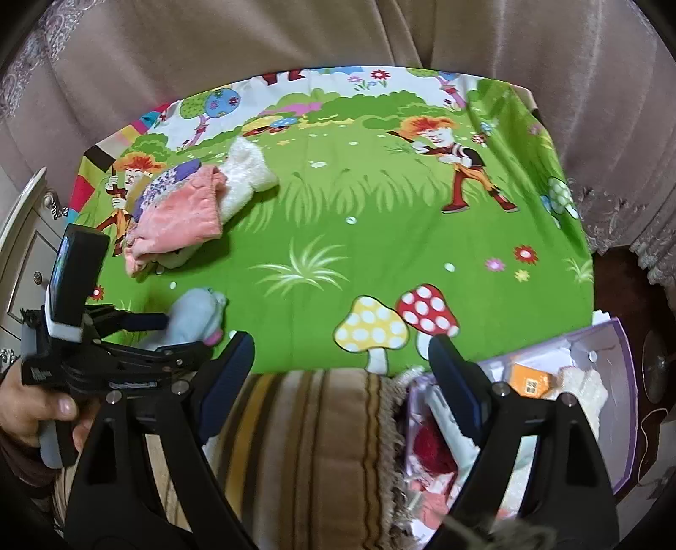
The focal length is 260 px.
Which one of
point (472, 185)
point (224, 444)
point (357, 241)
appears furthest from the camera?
point (472, 185)

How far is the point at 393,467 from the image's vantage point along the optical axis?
0.137m

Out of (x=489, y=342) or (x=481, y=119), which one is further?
(x=481, y=119)

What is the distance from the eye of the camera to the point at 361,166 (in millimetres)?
350

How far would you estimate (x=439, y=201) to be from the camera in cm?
30.2

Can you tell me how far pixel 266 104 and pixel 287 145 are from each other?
22.3 cm

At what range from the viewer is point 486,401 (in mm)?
66

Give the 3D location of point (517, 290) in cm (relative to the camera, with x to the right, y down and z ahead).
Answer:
(18.6, 2.9, 22.9)

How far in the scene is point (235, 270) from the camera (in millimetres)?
271

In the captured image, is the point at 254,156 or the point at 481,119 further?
the point at 481,119

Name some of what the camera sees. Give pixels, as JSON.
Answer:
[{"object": "clear purple box", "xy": [621, 380]}]

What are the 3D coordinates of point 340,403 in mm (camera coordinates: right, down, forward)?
(-1, 97, 162)

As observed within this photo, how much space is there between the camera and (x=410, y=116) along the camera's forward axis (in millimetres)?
430

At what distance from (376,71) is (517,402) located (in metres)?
0.660

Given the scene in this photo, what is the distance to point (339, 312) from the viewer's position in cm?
23.8

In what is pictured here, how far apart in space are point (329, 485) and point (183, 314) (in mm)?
188

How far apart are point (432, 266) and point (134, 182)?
1.570 ft

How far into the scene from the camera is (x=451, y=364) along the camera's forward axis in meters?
0.089
